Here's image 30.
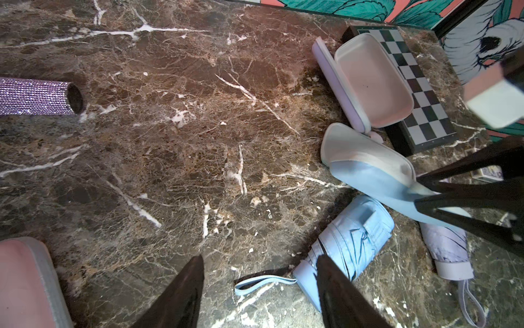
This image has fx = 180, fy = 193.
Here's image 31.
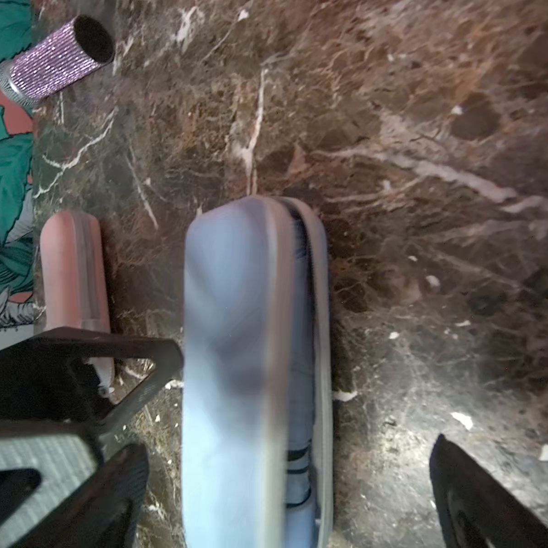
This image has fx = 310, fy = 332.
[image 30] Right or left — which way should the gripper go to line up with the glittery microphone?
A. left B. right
A.
